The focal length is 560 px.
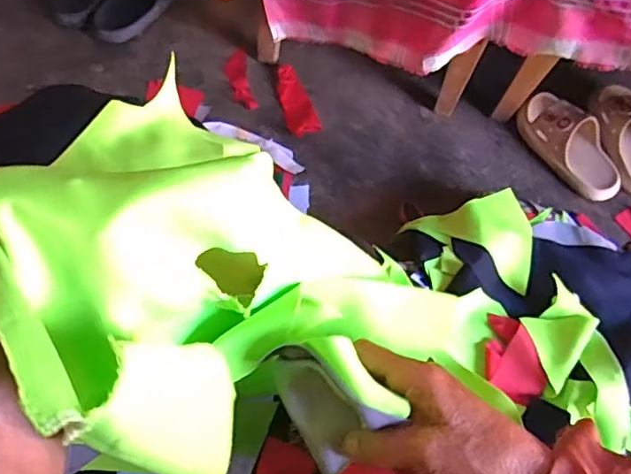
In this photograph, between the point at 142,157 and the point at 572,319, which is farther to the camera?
the point at 572,319

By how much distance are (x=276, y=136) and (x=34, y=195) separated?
2.582ft

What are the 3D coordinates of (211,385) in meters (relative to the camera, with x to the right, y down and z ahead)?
(-0.050, 0.071, 0.261)

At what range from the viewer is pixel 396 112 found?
105.2cm

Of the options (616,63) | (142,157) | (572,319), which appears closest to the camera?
(142,157)

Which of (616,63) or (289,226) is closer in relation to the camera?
(289,226)

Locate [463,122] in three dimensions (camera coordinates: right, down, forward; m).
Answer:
(0.267, -0.208, 1.056)

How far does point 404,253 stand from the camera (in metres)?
0.913

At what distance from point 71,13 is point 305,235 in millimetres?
922

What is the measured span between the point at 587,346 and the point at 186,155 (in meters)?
0.634

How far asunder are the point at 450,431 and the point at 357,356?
0.214 ft

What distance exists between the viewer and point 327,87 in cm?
105.9

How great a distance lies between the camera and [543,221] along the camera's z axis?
91.3cm

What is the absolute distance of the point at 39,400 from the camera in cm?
19.4

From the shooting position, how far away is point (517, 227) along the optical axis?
0.886m

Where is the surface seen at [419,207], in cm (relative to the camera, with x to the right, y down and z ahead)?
(17.4, -4.9, 96.1)

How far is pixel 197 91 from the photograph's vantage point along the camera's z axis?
1017 mm

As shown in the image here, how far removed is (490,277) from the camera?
853 millimetres

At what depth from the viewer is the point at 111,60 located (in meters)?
1.050

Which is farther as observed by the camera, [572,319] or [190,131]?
[572,319]

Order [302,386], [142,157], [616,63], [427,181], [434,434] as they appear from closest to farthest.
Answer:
[434,434] → [302,386] → [142,157] → [616,63] → [427,181]

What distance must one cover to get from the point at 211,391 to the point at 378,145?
806mm

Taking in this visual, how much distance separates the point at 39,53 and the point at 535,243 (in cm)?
92.5
